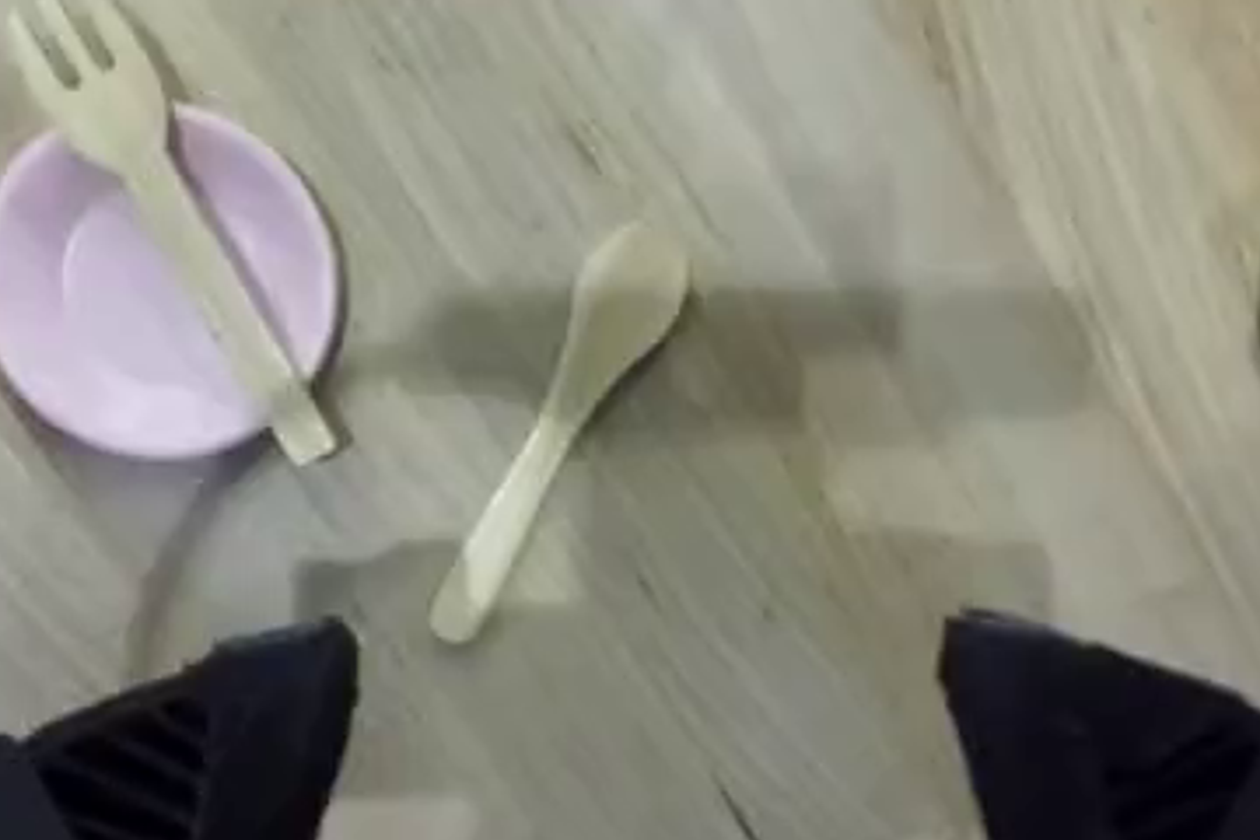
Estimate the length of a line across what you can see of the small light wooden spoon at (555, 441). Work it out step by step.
True size ≈ 10.9 cm
Edge pixels: (456, 641), (659, 234)
Apparent size = √((659 − 456)² + (641 − 234)²) = 455 px
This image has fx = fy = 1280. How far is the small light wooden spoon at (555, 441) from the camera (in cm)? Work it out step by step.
Depth = focal length × true size ÷ apparent size = 1280 × 10.9 ÷ 455 = 30.7 cm
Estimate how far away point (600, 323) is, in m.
0.30
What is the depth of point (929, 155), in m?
0.31
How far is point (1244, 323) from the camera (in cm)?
32.0
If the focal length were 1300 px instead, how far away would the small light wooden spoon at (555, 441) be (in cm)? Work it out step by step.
Depth = focal length × true size ÷ apparent size = 1300 × 10.9 ÷ 455 = 31.1 cm
